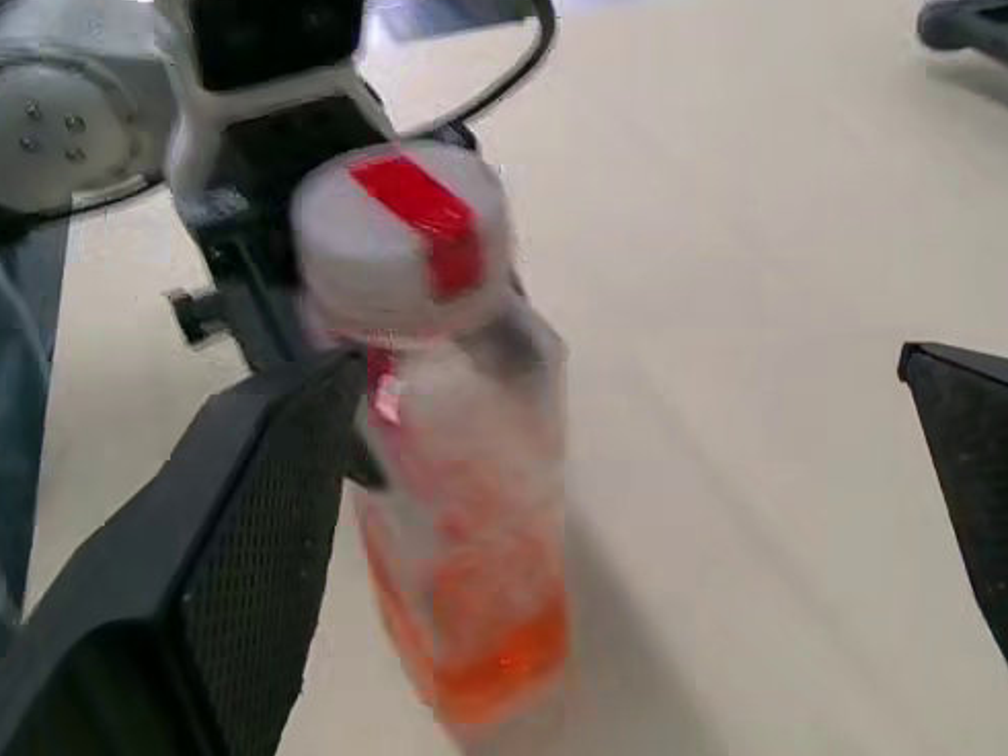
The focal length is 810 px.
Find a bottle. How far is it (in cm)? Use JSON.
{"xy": [403, 224], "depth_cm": 14.7}
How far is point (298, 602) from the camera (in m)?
0.078
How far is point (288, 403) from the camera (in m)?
0.079
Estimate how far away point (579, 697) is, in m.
0.261
